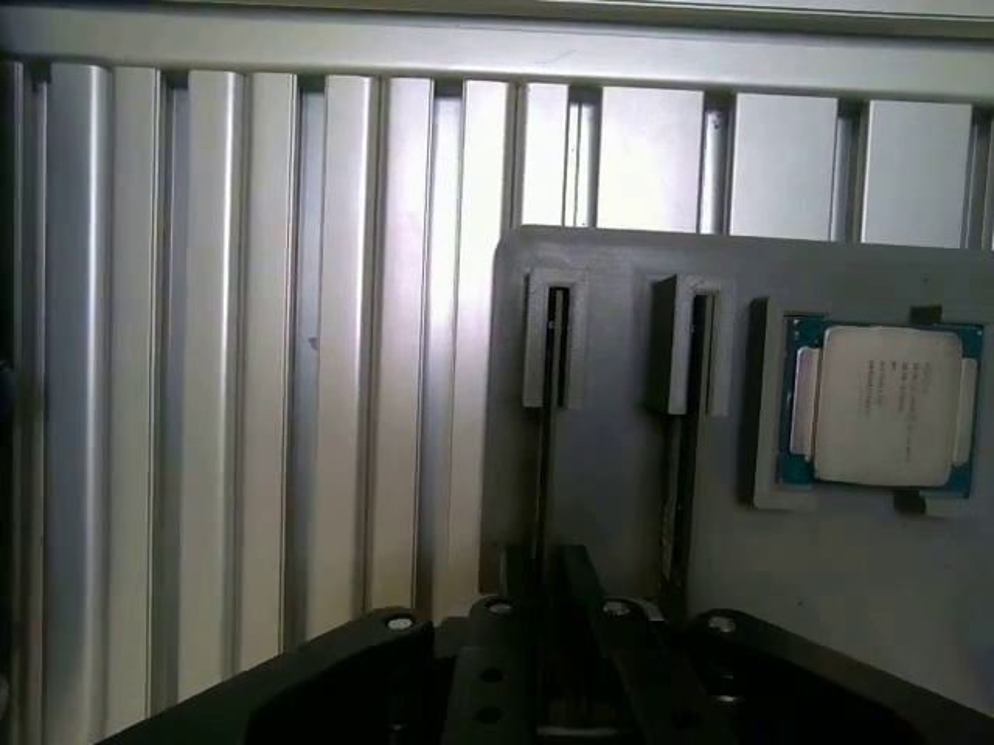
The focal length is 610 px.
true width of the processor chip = 5 centimetres
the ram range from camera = 17 centimetres
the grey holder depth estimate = 18 centimetres
